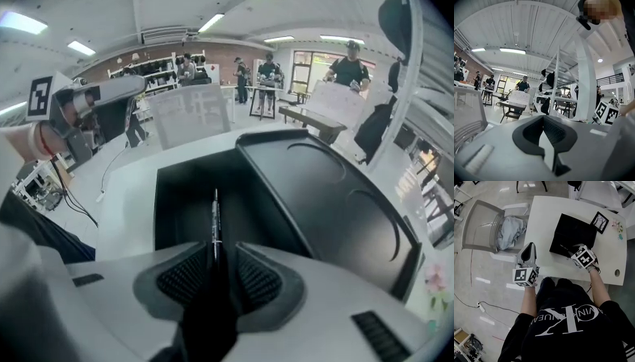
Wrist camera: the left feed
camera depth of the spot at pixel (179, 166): 160 mm
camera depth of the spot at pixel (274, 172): 126 mm
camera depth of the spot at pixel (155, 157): 285 mm
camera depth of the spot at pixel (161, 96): 573 mm
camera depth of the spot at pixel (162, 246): 98 mm
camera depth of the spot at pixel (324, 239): 74 mm
